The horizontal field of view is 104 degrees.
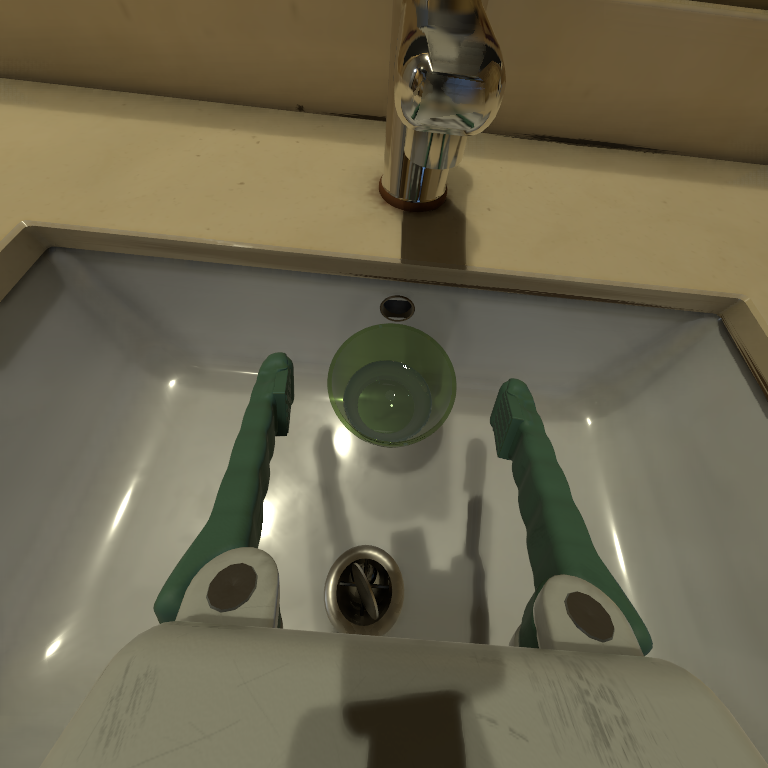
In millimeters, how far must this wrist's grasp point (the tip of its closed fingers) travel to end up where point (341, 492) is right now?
131

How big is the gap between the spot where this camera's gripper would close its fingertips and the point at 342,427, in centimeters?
12.0

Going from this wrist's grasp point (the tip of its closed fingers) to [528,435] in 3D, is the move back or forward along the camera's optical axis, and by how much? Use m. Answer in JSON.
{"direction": "back", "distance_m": 0.046}

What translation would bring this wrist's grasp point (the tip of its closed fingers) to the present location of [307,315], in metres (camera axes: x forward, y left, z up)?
(0.065, 0.070, 0.060)

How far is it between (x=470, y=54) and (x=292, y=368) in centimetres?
13.8

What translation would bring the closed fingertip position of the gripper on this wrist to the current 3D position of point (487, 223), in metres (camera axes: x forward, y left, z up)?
(0.035, -0.067, 0.119)

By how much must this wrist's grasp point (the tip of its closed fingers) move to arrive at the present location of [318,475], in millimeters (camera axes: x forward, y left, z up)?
(87, 65, -78)

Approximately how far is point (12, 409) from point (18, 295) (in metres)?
0.072

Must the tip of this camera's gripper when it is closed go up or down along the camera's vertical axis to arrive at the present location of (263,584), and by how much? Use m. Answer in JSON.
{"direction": "down", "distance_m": 0.039}

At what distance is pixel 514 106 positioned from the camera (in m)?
0.254

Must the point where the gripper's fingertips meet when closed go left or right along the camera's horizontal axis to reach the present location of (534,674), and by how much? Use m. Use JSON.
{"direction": "right", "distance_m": 0.017}

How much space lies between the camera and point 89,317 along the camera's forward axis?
0.229m

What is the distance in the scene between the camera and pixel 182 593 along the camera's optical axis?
62 millimetres

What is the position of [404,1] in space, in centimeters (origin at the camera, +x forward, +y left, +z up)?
(12.4, -0.9, 16.0)

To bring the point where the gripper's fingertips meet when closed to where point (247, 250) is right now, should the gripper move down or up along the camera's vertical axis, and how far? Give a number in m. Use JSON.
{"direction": "up", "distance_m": 0.089}

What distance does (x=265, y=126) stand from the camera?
0.831ft

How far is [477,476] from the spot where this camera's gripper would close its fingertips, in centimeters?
14.7

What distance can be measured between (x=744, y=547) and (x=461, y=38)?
299 mm

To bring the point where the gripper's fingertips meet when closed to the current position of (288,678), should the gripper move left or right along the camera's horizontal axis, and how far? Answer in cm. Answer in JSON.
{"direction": "left", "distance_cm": 2.1}

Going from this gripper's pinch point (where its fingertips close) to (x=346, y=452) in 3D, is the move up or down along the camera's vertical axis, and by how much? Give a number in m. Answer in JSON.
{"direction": "down", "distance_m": 0.060}
